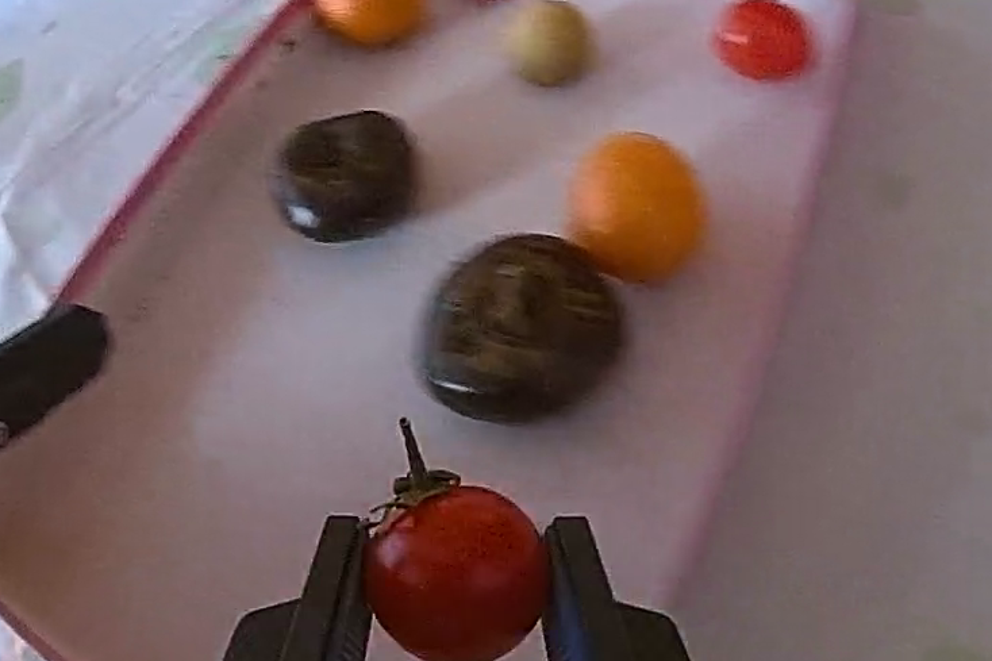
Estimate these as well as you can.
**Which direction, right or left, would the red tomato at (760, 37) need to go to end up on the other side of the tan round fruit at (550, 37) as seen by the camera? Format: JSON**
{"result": "left"}

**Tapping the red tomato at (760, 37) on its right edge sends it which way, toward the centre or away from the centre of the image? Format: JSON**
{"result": "toward the centre"}

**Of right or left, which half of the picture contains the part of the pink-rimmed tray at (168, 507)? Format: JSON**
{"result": "left"}

